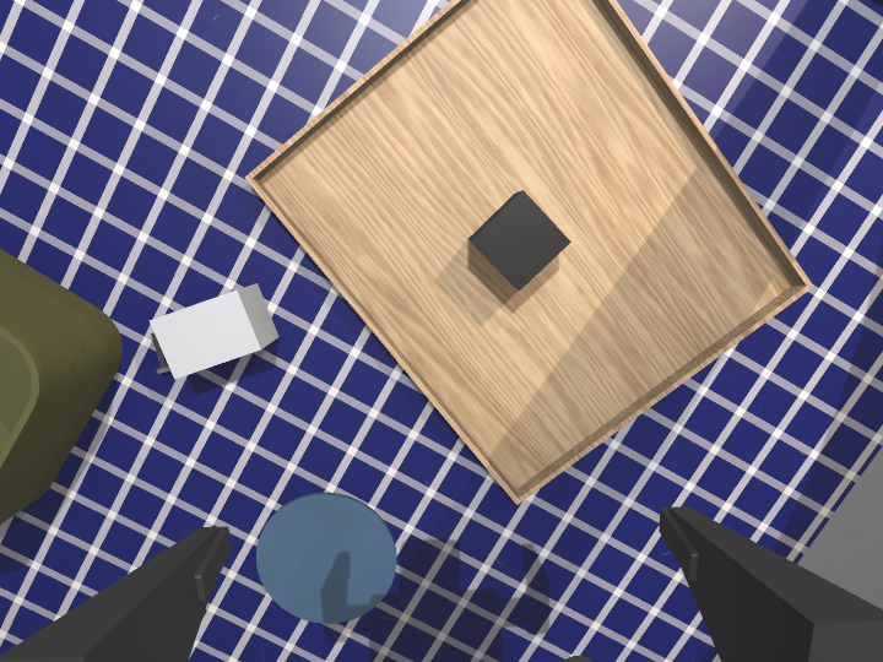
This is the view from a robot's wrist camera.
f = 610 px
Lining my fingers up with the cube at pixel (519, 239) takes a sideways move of 4.8 centimeters to the right.
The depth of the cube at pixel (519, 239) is 35.4 centimeters.
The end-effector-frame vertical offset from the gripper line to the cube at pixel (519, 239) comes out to 3.8 centimeters up.
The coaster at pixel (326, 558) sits 32.0 centimeters from the gripper's fingertips.
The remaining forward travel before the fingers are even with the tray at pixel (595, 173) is 27.3 centimeters.
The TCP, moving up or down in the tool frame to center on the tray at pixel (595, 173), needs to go 7.4 centimeters up.
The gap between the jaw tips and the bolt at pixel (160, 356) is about 32.1 centimeters.
